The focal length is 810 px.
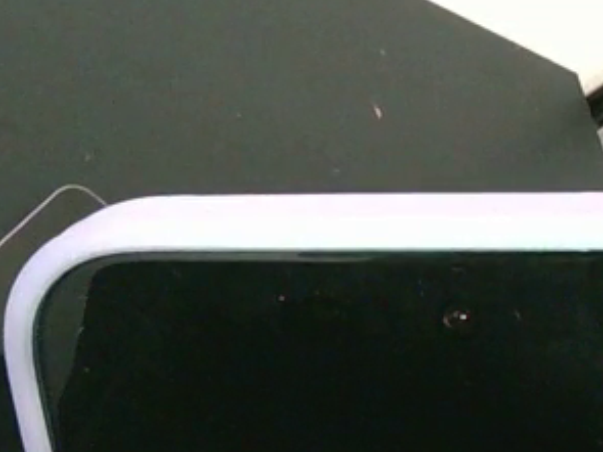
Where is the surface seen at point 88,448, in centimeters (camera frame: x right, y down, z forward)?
(-2.1, 2.3, 8.3)

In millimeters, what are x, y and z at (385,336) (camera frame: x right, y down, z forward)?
(8, 11, 76)

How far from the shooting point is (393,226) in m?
0.07

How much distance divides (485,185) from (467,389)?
0.54 meters

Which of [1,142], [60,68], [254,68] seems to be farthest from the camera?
[254,68]

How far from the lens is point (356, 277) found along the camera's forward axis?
7.5 cm

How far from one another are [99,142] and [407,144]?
0.763 feet

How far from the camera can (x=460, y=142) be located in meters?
0.61

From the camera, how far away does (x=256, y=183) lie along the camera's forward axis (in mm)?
459

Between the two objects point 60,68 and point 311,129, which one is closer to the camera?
point 60,68

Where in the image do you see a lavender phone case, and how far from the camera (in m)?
(389, 223), 0.073 m

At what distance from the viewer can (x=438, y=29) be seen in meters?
0.66

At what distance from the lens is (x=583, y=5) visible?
0.71 metres

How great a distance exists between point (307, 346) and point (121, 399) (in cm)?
2.0

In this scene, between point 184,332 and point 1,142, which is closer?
point 184,332

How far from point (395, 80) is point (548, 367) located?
0.53 m

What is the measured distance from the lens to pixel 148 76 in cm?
44.6

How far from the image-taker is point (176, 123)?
1.456 feet
